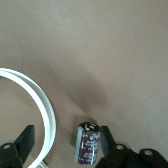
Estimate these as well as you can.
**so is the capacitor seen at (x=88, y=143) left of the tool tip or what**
No.

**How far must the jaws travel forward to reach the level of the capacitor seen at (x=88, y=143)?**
About 0.006 metres.

